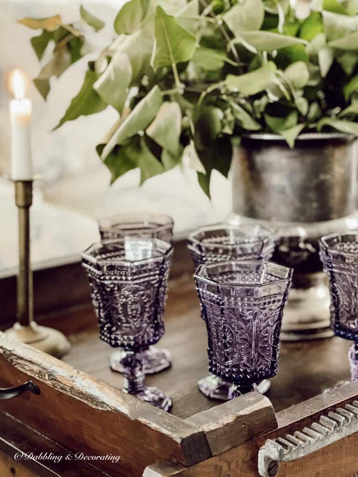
what length is the glass rim at (244, 284)
Measure in inches. -> My estimate is 3.5 inches.
What distance is there between the glass foot at (225, 388) and the brass candlestick at (25, 285)? Measure in inches. -> Straight line: 10.1 inches.
How far should the jaws open to grab the white taper candle at (20, 130)? Measure in inches. -> It measures about 0.8 inches.
Need the white taper candle at (20, 130)'s length. Measure in inches. -> I make the white taper candle at (20, 130) about 4.7 inches.
What's the end-to-end length of the glass foot at (225, 388)? Measure in inches. -> Best guess, 2.8 inches.
